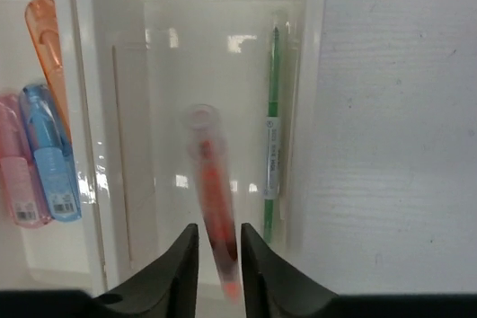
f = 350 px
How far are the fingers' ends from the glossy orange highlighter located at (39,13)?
149 mm
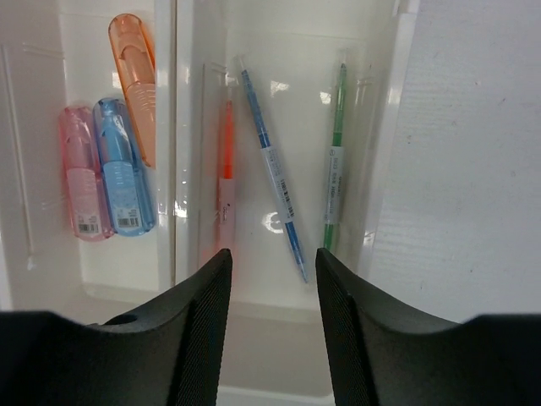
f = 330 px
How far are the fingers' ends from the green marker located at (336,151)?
78 mm
